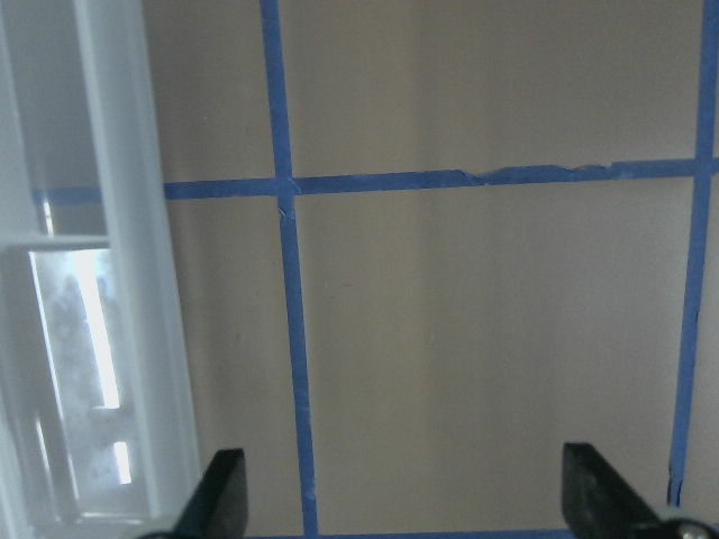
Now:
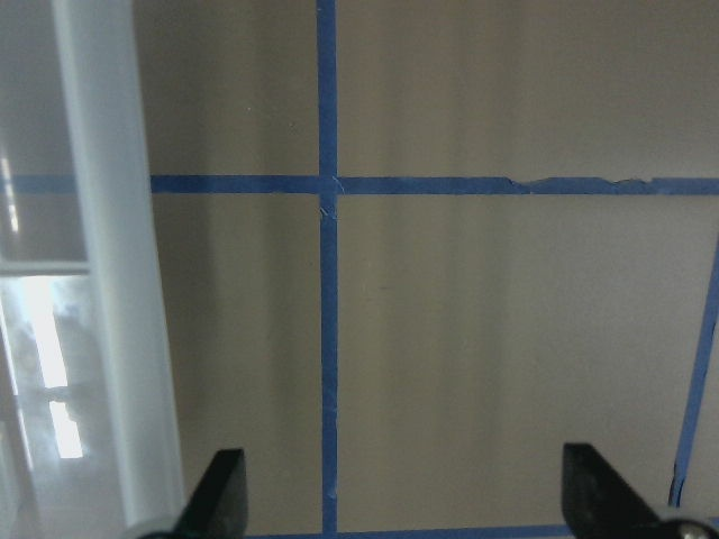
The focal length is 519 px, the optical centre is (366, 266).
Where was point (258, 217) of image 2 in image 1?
[220, 221]
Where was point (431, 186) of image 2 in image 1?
[386, 183]
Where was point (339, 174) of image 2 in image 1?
[295, 175]
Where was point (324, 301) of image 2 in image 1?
[288, 301]
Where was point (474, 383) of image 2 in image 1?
[446, 380]
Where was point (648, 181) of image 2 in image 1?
[608, 166]
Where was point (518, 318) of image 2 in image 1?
[485, 312]
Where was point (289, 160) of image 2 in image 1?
[245, 164]
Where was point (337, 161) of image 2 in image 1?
[292, 162]
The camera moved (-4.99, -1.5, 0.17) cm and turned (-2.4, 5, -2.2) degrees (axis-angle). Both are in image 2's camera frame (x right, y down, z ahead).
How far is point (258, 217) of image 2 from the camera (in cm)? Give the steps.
In image 1: (220, 221)
Lens distortion: small
Without the rotation = (220, 221) rotated by (2.4, -5, 2.2) degrees = (171, 191)
Parallax in x = 171 − 258 = -87 px
Pixels from centre = 171 − 366 = -195 px
Depth = (focal length × move right − pixels from centre × move ahead) / parallax = (519 × (-4.99) − (-195) × 0.17) / (-87) = (-2589.81 − (-33.15)) / (-87) = -2556.66 / (-87) = 29.4 cm
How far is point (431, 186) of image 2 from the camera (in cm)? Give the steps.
In image 1: (386, 183)
Lens distortion: small
Without the rotation = (386, 183) rotated by (2.4, -5, 2.2) degrees = (344, 160)
Parallax in x = 344 − 431 = -87 px
Pixels from centre = 344 − 366 = -22 px
Depth = (focal length × move right − pixels from centre × move ahead) / parallax = (519 × (-4.99) − (-22) × 0.17) / (-87) = (-2589.81 − (-3.74)) / (-87) = -2586.07 / (-87) = 29.7 cm
